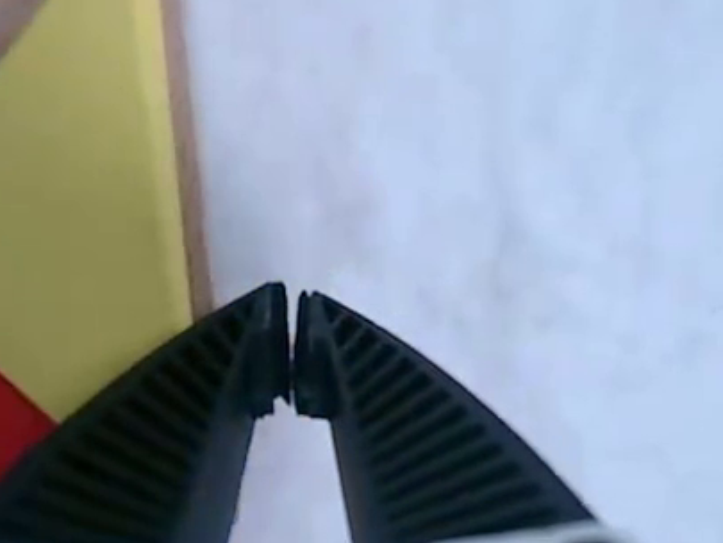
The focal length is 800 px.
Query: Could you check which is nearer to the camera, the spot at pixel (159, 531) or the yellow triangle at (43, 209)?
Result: the spot at pixel (159, 531)
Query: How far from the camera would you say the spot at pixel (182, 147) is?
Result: 139 mm
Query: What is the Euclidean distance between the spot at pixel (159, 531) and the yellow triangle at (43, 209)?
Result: 66 mm
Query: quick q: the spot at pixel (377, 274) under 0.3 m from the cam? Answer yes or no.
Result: yes
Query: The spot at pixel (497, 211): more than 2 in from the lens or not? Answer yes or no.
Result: yes
